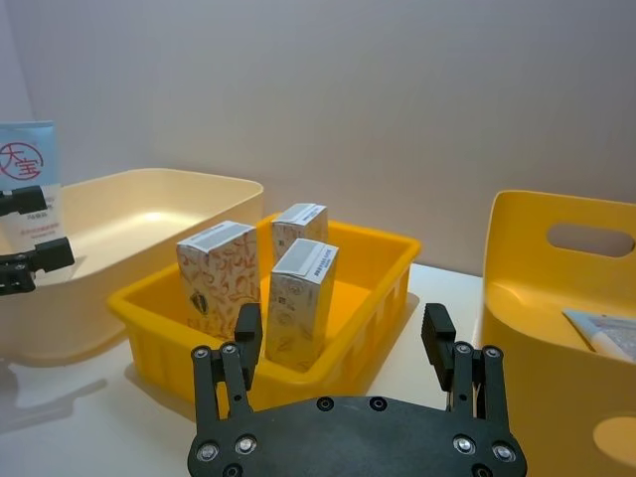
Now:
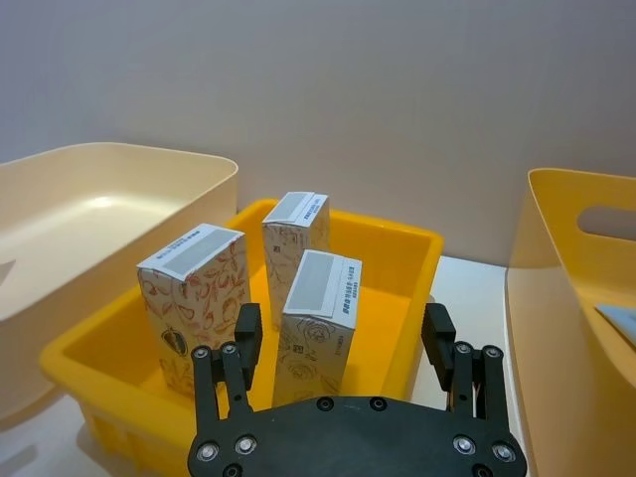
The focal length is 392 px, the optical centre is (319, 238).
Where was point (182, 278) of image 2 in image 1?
[206, 251]
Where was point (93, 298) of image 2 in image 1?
[144, 273]
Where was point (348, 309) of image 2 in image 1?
[318, 273]
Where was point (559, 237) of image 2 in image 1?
[530, 249]
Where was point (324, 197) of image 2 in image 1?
[322, 207]
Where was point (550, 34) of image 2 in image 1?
[510, 82]
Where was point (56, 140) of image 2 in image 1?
[120, 166]
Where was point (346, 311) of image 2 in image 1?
[316, 274]
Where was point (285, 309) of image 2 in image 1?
[273, 270]
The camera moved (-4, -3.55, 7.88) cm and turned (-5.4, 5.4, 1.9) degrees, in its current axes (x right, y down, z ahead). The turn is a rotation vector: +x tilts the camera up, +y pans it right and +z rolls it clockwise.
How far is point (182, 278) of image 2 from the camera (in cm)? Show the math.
Same point in image 1: (206, 251)
Lens distortion: small
Without the rotation = (206, 251) rotated by (5.4, -5.4, -1.9) degrees = (164, 218)
Disparity in y = 218 - 278 = -60 px
Pixels from centre = 218 - 238 = -20 px
Depth = (focal length * move down - pixels from centre * move ahead) / disparity = (392 * (-3.55) - (-20) * 7.88) / (-60) = (-1391.6 - (-157.6)) / (-60) = -1234 / (-60) = 20.6 cm
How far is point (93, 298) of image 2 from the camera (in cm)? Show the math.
Same point in image 1: (144, 273)
Lens distortion: small
Without the rotation = (144, 273) rotated by (5.4, -5.4, -1.9) degrees = (99, 243)
Disparity in y = 243 - 298 = -55 px
Pixels from centre = 243 - 238 = 5 px
Depth = (focal length * move down - pixels from centre * move ahead) / disparity = (392 * (-3.55) - 5 * 7.88) / (-55) = (-1391.6 - 39.4) / (-55) = -1431 / (-55) = 26.0 cm
